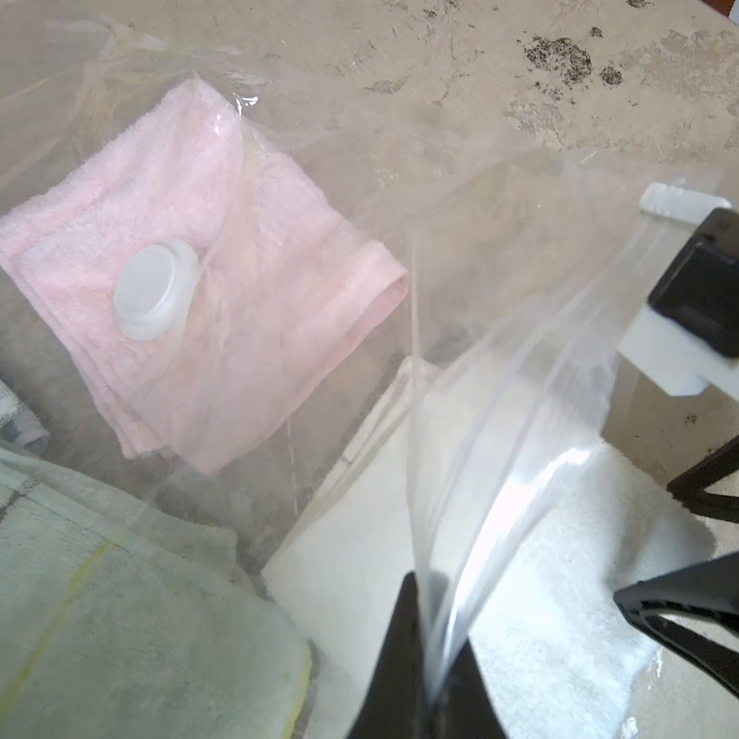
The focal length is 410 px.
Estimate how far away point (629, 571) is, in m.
0.18
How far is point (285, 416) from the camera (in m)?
0.23
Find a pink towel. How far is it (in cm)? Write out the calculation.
Pixel: (341, 281)
Edges: (103, 148), (297, 406)
Size in pixels = sqrt((297 - 103)**2 + (406 - 148)**2) = 323 px
Real size ~ 18.6 cm
Distance from the camera = focal length * real size / size in pixels = 410 * 18.6 / 323 = 23.6 cm
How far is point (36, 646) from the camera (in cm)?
19.1
